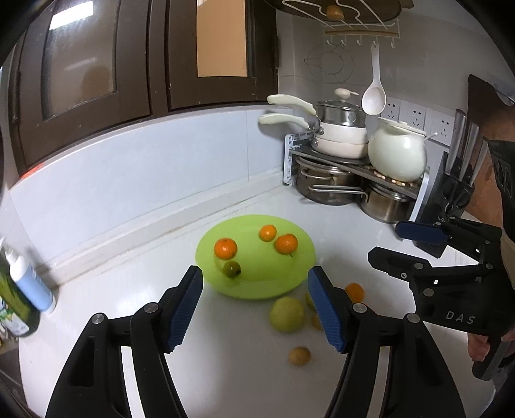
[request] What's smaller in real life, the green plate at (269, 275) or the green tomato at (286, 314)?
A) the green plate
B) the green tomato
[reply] B) the green tomato
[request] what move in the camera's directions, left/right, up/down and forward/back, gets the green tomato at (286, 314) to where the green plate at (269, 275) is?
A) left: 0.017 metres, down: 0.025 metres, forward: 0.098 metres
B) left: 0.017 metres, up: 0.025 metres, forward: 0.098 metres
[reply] B) left: 0.017 metres, up: 0.025 metres, forward: 0.098 metres
